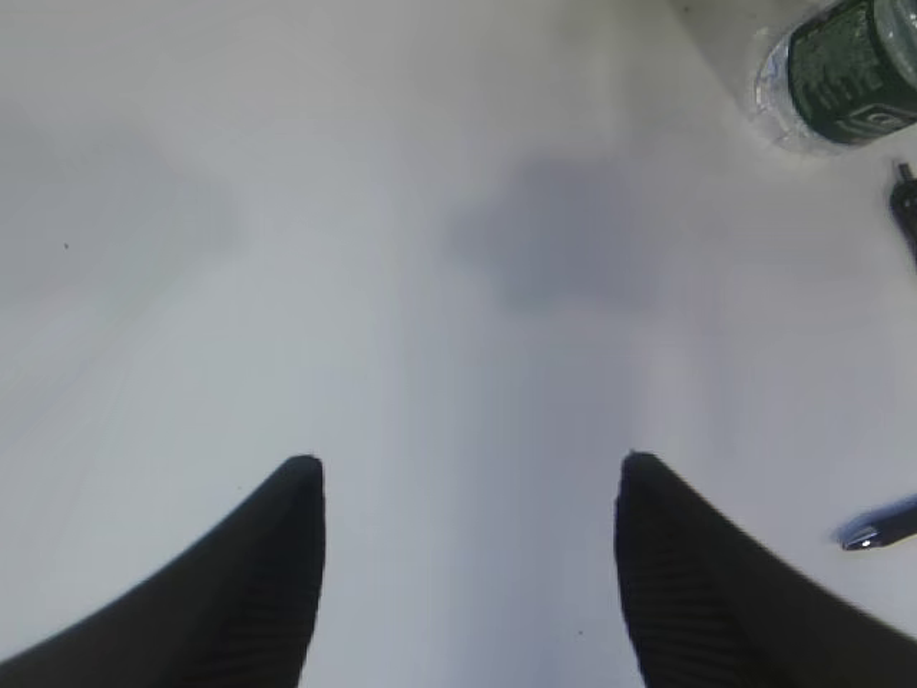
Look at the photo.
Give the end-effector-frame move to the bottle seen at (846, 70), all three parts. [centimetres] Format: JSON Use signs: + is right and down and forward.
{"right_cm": 13.9, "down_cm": -6.5, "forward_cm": 17.8}
